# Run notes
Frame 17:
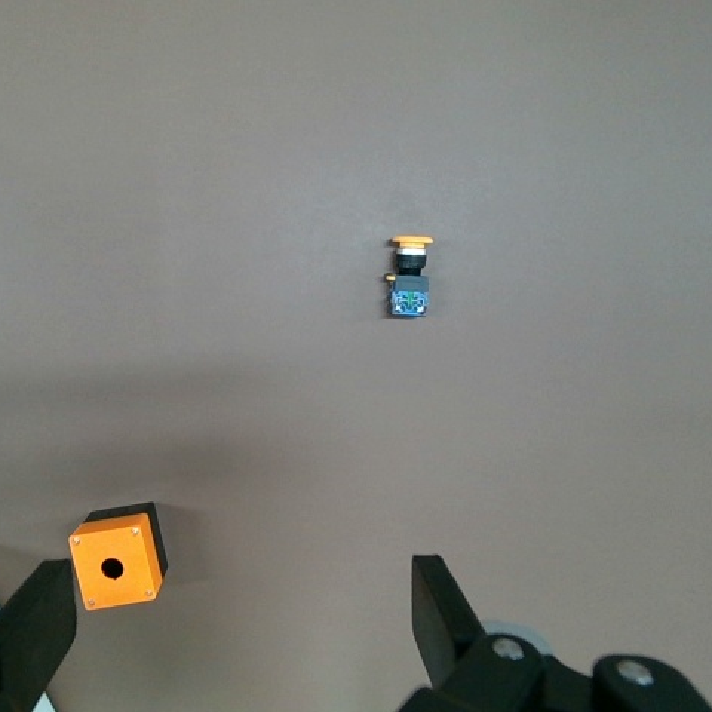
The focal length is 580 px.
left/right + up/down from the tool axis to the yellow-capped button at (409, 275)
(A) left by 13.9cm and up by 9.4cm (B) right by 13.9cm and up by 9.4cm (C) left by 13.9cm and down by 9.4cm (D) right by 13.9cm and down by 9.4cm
(B)
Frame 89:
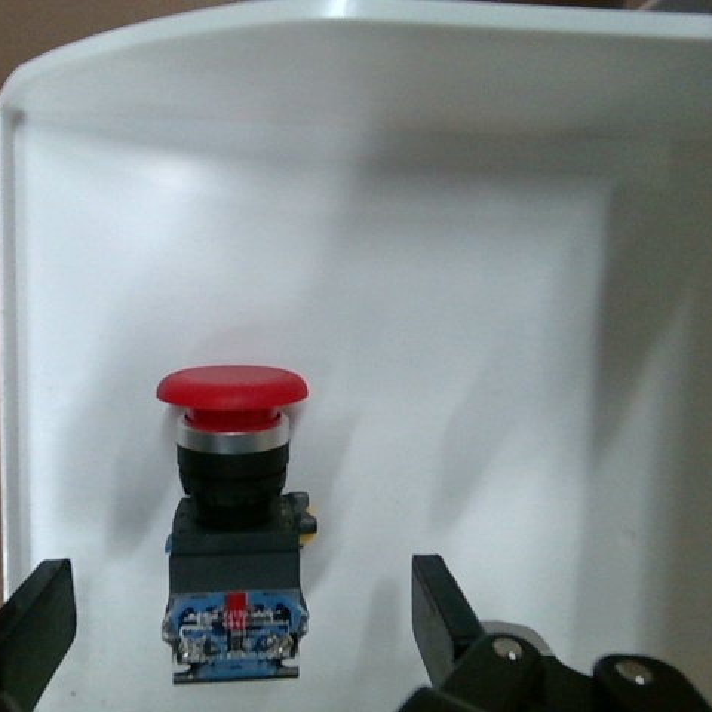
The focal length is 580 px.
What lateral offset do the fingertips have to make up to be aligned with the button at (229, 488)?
Left by 0.2cm
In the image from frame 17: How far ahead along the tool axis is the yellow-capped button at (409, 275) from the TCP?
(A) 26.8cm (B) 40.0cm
(B)
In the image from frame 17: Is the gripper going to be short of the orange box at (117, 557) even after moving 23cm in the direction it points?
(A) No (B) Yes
(B)
